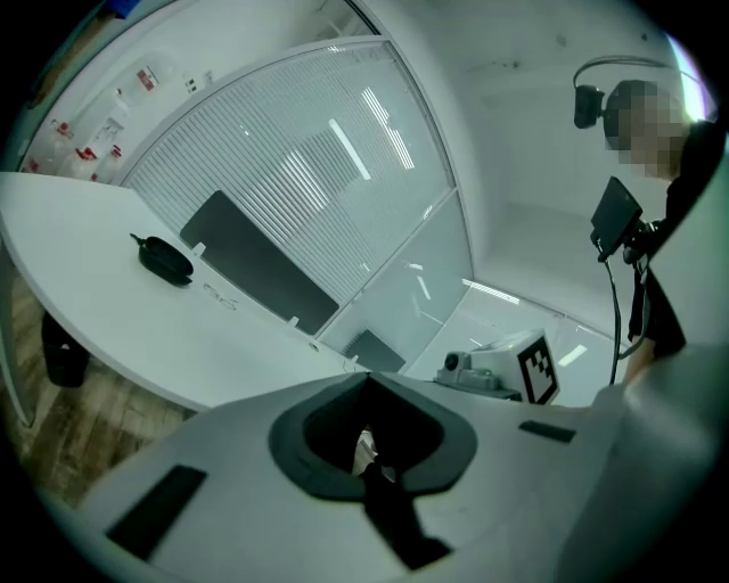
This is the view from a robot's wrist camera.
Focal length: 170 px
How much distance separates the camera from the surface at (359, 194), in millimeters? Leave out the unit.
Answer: 823
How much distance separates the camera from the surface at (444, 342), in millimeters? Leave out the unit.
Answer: 1765
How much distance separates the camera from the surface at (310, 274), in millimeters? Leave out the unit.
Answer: 824
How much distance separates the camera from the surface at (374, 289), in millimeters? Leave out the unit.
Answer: 1076
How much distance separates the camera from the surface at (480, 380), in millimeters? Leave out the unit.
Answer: 108
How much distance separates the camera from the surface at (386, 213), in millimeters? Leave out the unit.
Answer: 953
